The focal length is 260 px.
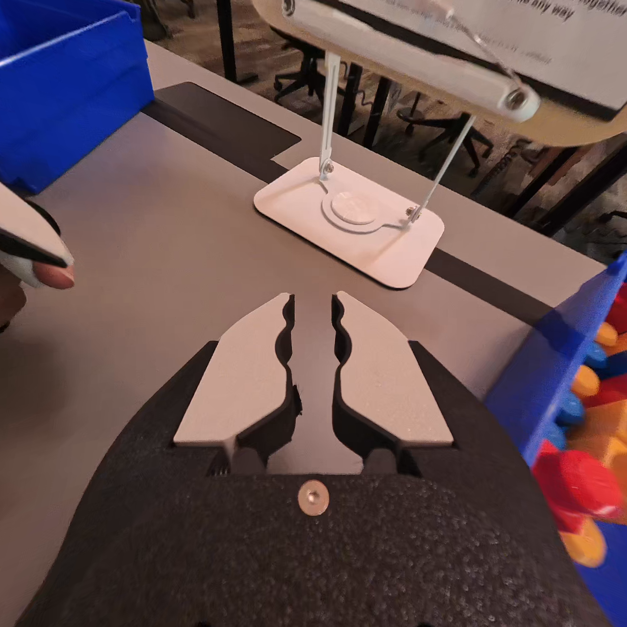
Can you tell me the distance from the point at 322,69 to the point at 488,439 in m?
3.346

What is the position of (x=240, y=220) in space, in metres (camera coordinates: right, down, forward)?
(-0.087, -0.111, 0.314)

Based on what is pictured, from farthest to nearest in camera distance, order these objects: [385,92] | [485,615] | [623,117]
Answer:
[385,92], [623,117], [485,615]

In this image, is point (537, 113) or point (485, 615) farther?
point (537, 113)

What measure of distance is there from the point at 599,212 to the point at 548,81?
2626 mm

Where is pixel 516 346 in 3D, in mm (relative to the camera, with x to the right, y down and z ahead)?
(214, 35, 278)

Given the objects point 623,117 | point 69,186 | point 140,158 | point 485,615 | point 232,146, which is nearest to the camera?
point 485,615

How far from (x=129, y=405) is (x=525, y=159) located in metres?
3.001

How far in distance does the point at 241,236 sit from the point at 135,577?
0.970 ft

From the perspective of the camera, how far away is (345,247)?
1.019 ft

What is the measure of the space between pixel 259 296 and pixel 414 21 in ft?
0.795

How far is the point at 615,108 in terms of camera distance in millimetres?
163

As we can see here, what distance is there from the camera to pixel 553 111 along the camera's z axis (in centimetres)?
17.8

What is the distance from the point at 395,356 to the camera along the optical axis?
0.088 metres

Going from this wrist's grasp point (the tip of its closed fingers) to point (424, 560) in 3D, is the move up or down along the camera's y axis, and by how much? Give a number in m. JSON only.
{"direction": "down", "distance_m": 0.048}

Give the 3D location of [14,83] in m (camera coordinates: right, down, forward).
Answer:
(-0.267, -0.205, 0.234)

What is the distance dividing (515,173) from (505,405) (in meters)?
2.559

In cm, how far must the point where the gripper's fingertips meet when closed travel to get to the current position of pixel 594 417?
21.1

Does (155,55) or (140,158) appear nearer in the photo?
(140,158)

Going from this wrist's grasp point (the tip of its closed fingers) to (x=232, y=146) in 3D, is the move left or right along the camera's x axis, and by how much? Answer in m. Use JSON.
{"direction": "left", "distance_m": 0.121}

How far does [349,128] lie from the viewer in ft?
5.985

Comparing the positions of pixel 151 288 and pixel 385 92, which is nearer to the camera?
pixel 151 288

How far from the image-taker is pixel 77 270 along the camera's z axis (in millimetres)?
247

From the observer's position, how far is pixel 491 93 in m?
0.176

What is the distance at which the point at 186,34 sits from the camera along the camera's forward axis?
250.3cm

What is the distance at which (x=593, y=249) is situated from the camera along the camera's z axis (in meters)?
1.642

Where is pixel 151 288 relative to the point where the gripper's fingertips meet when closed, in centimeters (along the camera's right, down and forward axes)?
(-15.4, -1.5, 10.5)
